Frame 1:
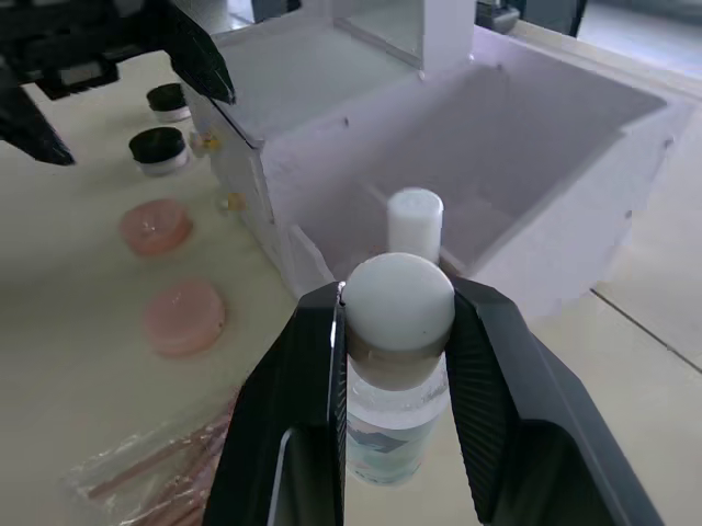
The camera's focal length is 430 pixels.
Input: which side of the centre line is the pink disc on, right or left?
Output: left
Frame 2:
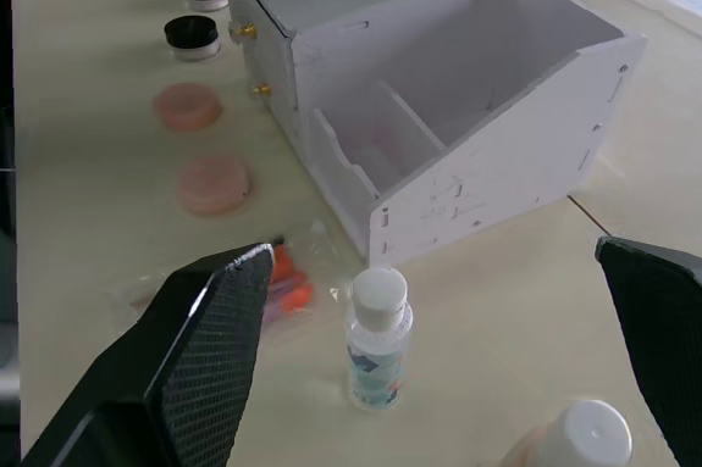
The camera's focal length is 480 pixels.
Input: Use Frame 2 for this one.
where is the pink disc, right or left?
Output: left
